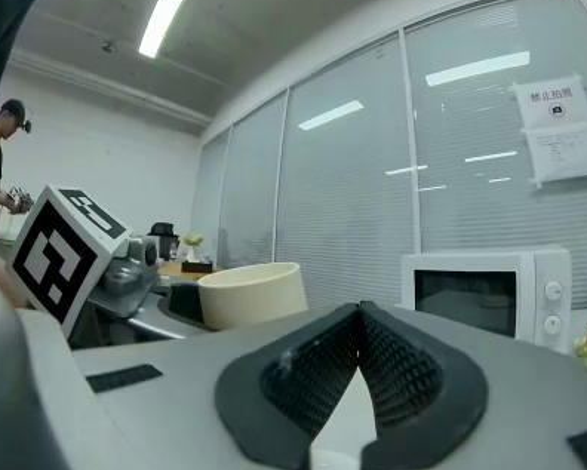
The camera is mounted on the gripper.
1. For this image, is the spot at 411,276 less than 1 ft away from the camera?
no
2. Verify: the spot at 154,169 has smaller depth from the camera than the spot at 349,65.
no
3. Please tell me the depth of the spot at 154,150 as seen from the camera.
10 ft
4. Checking: how far is the spot at 191,101 from my camera right now?
11 ft
